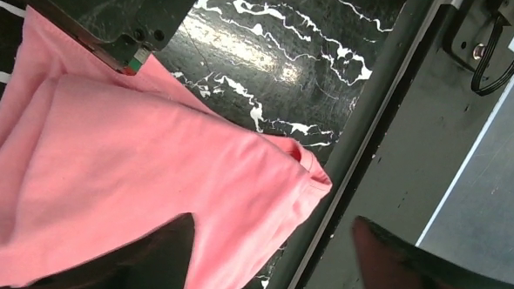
tool tip to the pink cloth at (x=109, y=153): 9.9 cm
